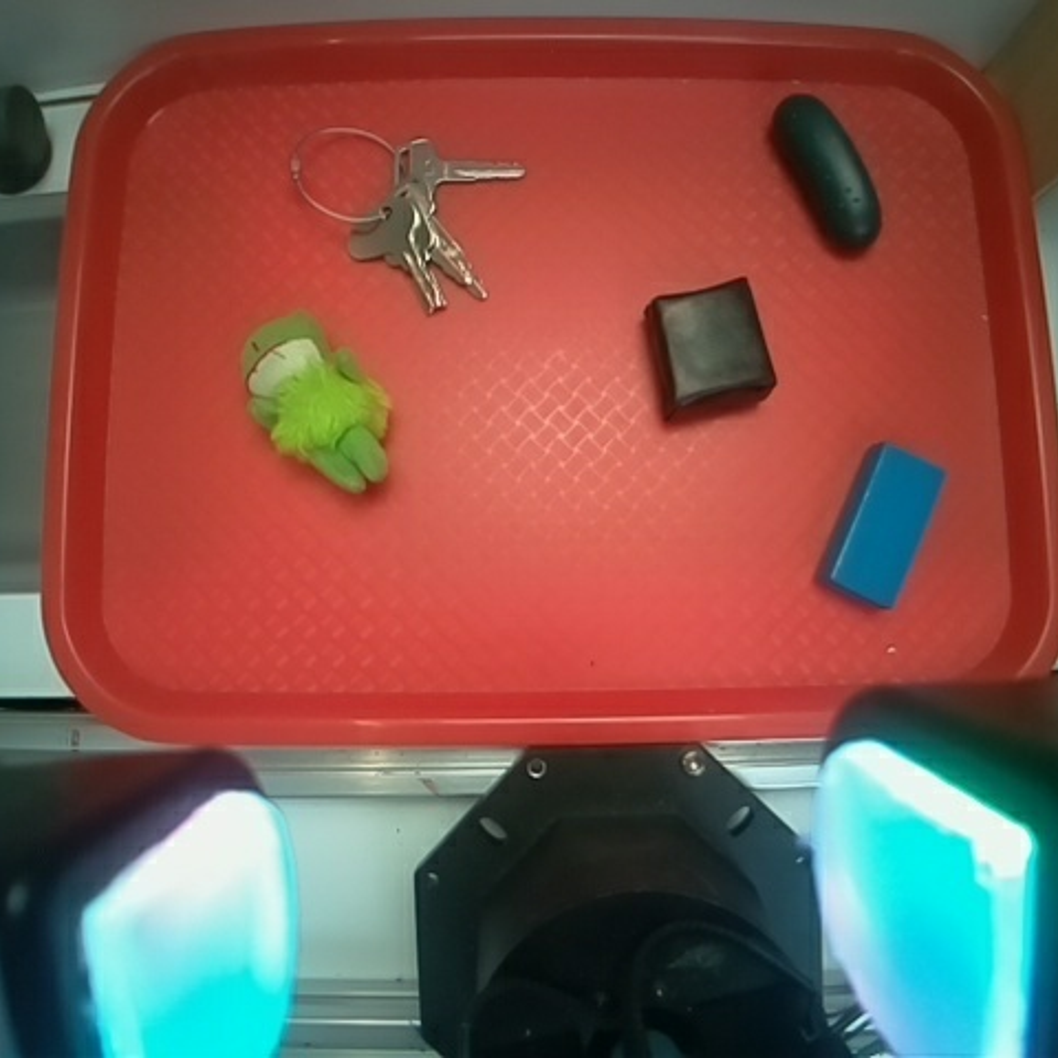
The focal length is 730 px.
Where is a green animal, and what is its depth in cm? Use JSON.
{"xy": [320, 408], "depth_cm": 26.1}
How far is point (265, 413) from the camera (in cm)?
26.8
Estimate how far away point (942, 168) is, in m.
0.315
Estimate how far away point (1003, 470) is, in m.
0.304
